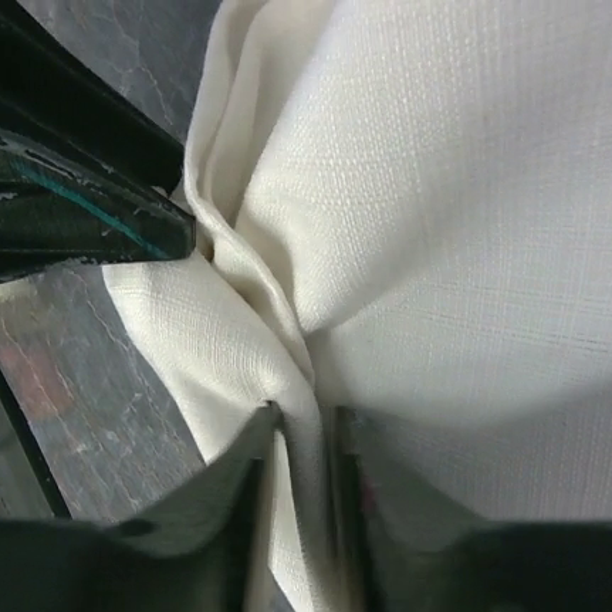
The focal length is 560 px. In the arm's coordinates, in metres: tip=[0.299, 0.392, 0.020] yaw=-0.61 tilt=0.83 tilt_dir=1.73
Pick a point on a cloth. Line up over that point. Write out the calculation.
Cloth: pixel (483, 216)
Going straight down, the gripper lands at: (308, 419)
Offset right in the image ≈ 0.043 m
Offset up in the image ≈ 0.056 m
Image right, in the arm's axes = (cos(yaw), sin(yaw)) = (cos(-0.61), sin(-0.61)) = (0.820, -0.573)
Image up, in the arm's axes = (-sin(yaw), cos(yaw)) = (0.573, 0.820)
Move = offset right × image right + offset up × image up = 0.043 × (0.820, -0.573) + 0.056 × (0.573, 0.820) = (0.067, 0.021) m
New position = tip + move = (0.299, 0.392) + (0.067, 0.021) = (0.366, 0.413) m
Length of the move = √(0.067² + 0.021²) = 0.070 m
Lined up already (within 0.02 m)? 0.070 ≥ 0.02, so no
